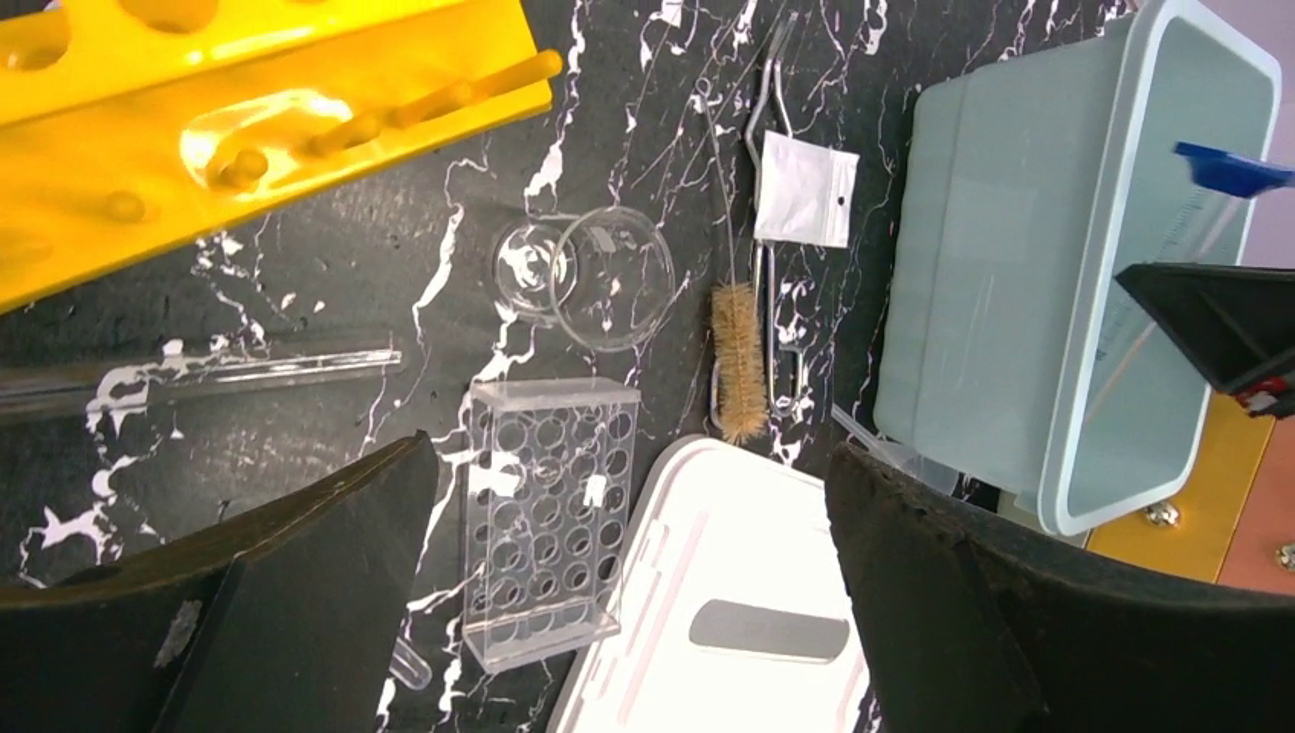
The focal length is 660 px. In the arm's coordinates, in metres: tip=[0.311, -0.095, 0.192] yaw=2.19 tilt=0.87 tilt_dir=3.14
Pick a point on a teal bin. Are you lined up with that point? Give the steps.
Teal bin: pixel (1049, 184)
Going straight down, the gripper lands at: (404, 344)
Gap right in the image: about 0.320 m
Gap up in the image: about 0.075 m
Image right, in the arm's axes = (cos(yaw), sin(yaw)) = (cos(2.19), sin(2.19)) = (-0.580, 0.814)
Image up, in the arm's axes = (-sin(yaw), cos(yaw)) = (-0.814, -0.580)
Move = gap right * image right + gap up * image up = 0.320 * (-0.580, 0.814) + 0.075 * (-0.814, -0.580) = (-0.247, 0.217) m
Target = tip + move = (0.311, -0.095) + (-0.247, 0.217) = (0.064, 0.122) m
Length of the move = sqrt((-0.247)^2 + 0.217^2) = 0.329 m
Lined up (within 0.02 m)? 0.329 >= 0.02, so no
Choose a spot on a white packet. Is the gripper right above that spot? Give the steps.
White packet: pixel (807, 171)
Going straight down, the gripper lands at: (404, 344)
Gap right in the image: about 0.239 m
Gap up in the image: about 0.084 m
Image right, in the arm's axes = (cos(yaw), sin(yaw)) = (cos(2.19), sin(2.19)) = (-0.580, 0.814)
Image up, in the arm's axes = (-sin(yaw), cos(yaw)) = (-0.814, -0.580)
Move = gap right * image right + gap up * image up = 0.239 * (-0.580, 0.814) + 0.084 * (-0.814, -0.580) = (-0.207, 0.146) m
Target = tip + move = (0.311, -0.095) + (-0.207, 0.146) = (0.104, 0.051) m
Length of the move = sqrt((-0.207)^2 + 0.146^2) = 0.253 m
Lined up (within 0.02 m)? 0.253 >= 0.02, so no
